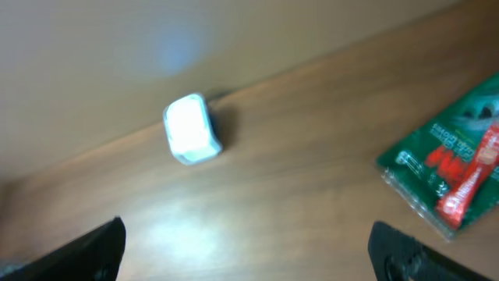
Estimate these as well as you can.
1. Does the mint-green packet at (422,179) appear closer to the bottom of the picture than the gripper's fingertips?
no
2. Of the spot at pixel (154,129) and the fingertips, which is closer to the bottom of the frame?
the fingertips
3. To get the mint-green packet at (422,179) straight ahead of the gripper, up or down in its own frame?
down
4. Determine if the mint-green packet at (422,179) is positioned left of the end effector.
no
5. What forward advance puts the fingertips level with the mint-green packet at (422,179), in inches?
9.6
